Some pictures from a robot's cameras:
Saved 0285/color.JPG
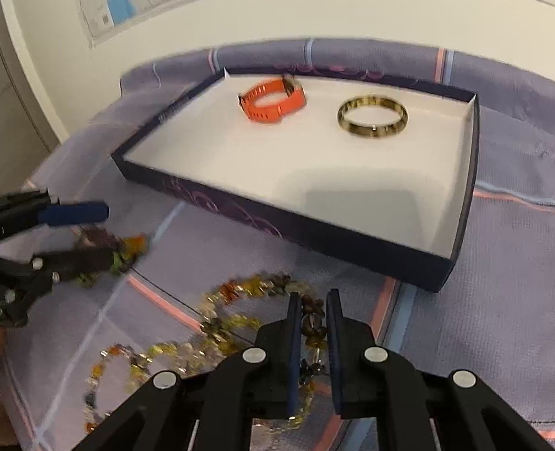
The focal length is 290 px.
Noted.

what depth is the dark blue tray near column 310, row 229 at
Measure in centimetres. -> 14.5 cm, roughly.
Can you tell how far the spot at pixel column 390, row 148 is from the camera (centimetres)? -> 20.3 cm, roughly.
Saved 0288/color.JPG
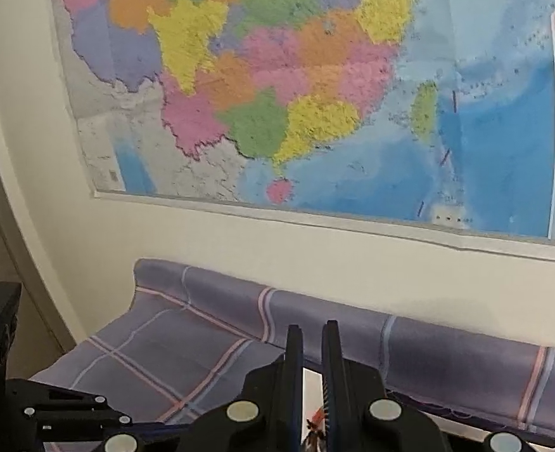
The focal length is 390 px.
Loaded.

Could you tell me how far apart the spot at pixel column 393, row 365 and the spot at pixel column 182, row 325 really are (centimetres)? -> approx 29.8 cm
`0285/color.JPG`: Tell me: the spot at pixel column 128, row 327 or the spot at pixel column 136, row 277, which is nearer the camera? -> That's the spot at pixel column 128, row 327.
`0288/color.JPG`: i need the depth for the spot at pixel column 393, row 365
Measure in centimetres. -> It's 39.3 cm away.
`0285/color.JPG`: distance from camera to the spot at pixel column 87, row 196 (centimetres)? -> Roughly 26.8 cm.
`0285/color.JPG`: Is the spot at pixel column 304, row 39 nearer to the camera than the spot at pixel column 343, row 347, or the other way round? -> The spot at pixel column 343, row 347 is the nearer one.
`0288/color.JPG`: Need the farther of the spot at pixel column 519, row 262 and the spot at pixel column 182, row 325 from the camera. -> Probably the spot at pixel column 182, row 325.
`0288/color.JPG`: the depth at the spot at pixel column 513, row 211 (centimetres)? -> I'd say 27.6 cm.
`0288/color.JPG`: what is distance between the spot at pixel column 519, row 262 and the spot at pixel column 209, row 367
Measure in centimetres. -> approx 36.1 cm
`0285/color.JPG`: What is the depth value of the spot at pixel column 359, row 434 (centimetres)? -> I'd say 9.5 cm.
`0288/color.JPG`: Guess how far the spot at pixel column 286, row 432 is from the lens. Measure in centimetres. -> Its depth is about 7.4 cm.
